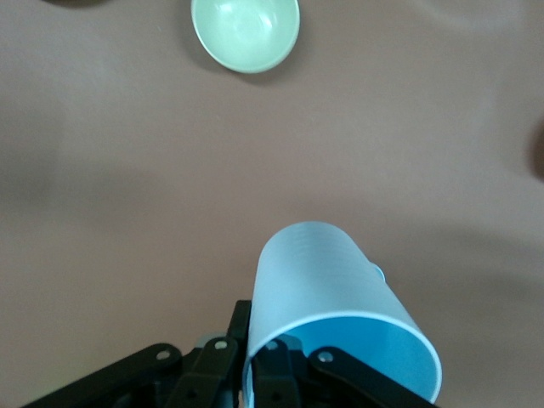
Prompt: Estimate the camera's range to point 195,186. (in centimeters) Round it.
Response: about 51 centimeters

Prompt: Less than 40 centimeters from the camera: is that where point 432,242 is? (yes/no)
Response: no

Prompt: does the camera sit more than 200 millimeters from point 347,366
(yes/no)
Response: no

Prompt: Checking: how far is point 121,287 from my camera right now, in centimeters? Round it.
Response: about 52 centimeters

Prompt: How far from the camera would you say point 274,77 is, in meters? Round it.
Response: about 0.49 meters

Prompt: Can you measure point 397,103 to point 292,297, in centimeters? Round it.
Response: about 49 centimeters

